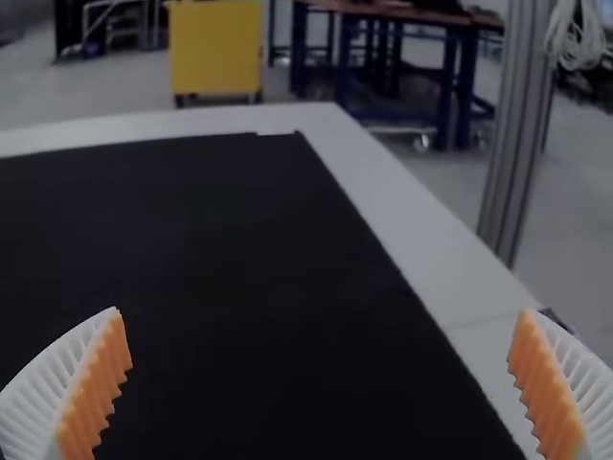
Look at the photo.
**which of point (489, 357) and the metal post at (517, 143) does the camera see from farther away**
the metal post at (517, 143)

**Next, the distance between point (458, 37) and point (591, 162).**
approx. 167.0cm

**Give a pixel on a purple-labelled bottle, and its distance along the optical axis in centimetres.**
I can't see the purple-labelled bottle here.

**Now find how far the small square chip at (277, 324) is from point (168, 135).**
I can't spot any small square chip.

